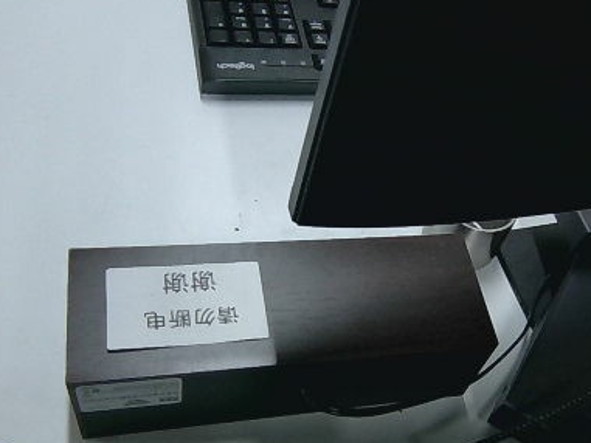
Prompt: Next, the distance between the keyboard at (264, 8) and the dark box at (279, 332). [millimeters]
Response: approx. 352 mm

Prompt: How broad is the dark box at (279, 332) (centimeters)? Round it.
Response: approx. 10 cm

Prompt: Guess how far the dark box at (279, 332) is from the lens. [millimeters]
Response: approx. 381 mm

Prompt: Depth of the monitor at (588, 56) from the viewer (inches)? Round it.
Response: approx. 11 in

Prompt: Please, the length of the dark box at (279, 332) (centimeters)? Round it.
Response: approx. 22 cm

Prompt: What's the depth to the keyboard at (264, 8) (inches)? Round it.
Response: approx. 24 in

